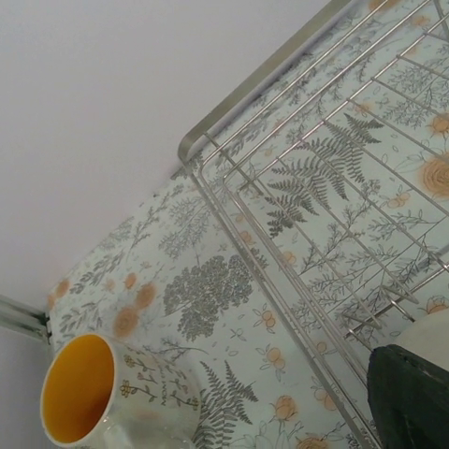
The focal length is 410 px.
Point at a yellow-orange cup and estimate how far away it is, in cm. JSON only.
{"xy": [121, 398], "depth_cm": 29.6}
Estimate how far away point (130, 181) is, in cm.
55.5
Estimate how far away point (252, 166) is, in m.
0.482
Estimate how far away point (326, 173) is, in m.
0.412
